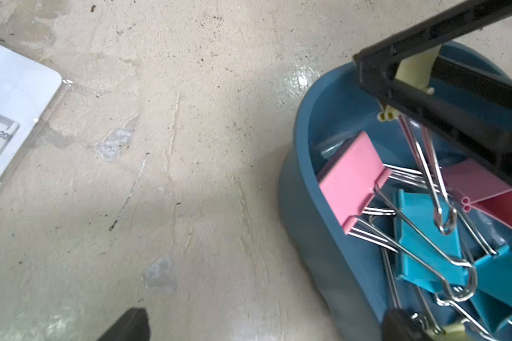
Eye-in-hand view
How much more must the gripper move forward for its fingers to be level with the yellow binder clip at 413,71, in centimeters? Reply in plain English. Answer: The along-axis distance from the fingertips to the yellow binder clip at 413,71 works out to 7.5 centimeters.
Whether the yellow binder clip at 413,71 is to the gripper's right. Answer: Yes
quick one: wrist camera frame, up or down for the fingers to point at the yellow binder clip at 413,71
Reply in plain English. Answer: In the gripper's camera frame, the direction toward the yellow binder clip at 413,71 is up.
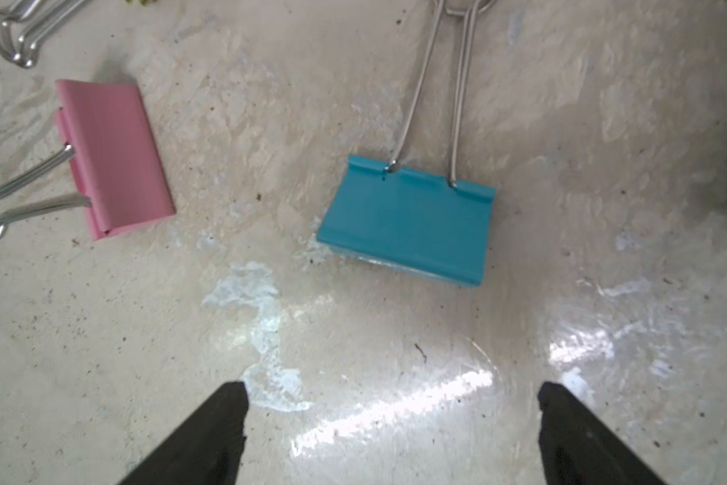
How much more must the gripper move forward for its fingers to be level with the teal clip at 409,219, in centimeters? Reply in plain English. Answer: The along-axis distance from the fingertips to the teal clip at 409,219 works out to 3.7 centimeters.
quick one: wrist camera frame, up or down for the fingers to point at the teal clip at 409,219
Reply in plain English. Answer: In the gripper's camera frame, the direction toward the teal clip at 409,219 is up.
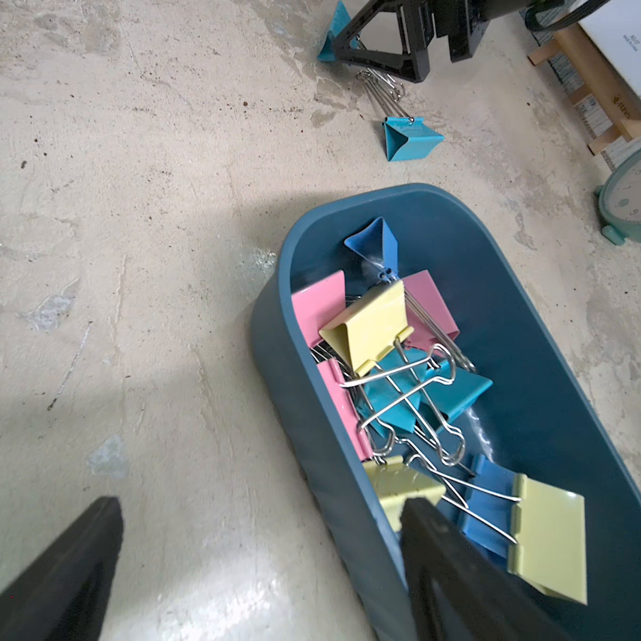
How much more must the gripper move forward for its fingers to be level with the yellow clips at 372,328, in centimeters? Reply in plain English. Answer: The along-axis distance from the fingertips to the yellow clips at 372,328 works out to 10.8 centimeters.
